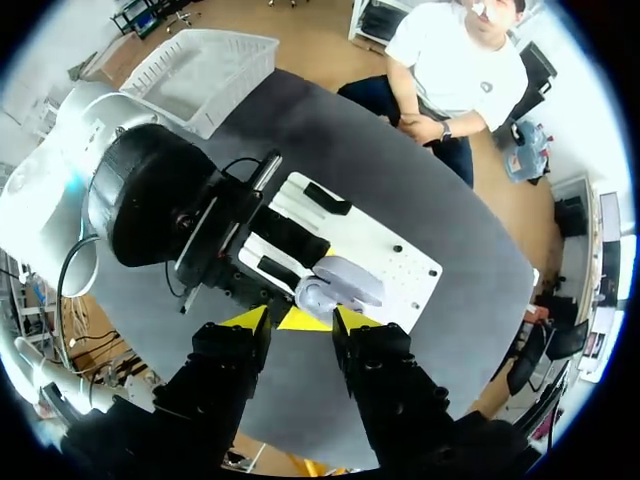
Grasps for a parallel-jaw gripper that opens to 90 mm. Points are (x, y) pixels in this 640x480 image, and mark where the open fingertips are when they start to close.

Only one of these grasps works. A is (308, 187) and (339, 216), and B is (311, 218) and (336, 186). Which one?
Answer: B

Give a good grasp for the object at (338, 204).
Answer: [[318, 214], [332, 190]]

